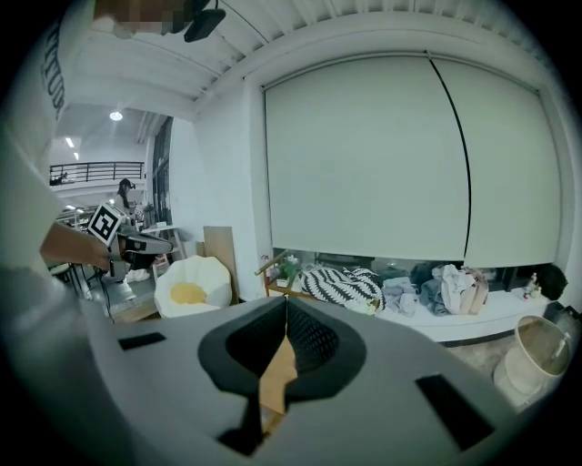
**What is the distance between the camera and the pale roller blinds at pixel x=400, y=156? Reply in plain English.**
The pale roller blinds at pixel x=400, y=156 have a depth from the camera of 757 millimetres.

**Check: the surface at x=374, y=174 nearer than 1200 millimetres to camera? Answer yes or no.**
Yes

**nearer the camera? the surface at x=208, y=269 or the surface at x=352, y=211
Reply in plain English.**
Of the surface at x=208, y=269 and the surface at x=352, y=211, nearest the camera position is the surface at x=352, y=211.

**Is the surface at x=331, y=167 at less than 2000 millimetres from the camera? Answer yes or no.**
Yes

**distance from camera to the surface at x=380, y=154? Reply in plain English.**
The depth of the surface at x=380, y=154 is 827 millimetres.

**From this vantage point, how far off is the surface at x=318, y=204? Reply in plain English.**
The distance between the camera and the surface at x=318, y=204 comes out to 1140 millimetres.

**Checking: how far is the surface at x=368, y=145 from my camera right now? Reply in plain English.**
The z-distance from the camera to the surface at x=368, y=145 is 855 millimetres.

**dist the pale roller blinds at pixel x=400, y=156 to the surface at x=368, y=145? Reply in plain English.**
From the pale roller blinds at pixel x=400, y=156 to the surface at x=368, y=145 it is 251 millimetres.

